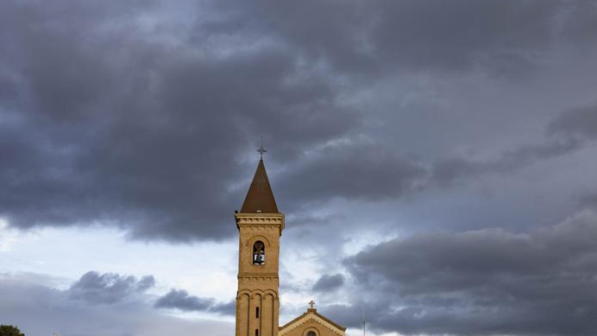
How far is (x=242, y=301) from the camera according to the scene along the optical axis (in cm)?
7071

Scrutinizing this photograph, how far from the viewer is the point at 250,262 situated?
72192mm

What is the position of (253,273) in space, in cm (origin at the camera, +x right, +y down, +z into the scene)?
(-421, 979, 7155)

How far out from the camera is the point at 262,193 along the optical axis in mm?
75529

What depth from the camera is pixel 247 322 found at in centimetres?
7011

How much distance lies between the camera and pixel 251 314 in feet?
231

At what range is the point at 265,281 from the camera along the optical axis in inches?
2811

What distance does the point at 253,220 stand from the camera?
7325 cm

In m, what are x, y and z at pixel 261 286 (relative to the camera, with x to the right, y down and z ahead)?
(-3.39, 10.94, 71.14)

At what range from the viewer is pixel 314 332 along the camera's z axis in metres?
70.0

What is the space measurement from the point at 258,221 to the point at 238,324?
9.79 metres

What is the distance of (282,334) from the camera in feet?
228

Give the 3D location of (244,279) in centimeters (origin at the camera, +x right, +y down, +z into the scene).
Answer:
(-501, 1035, 7149)
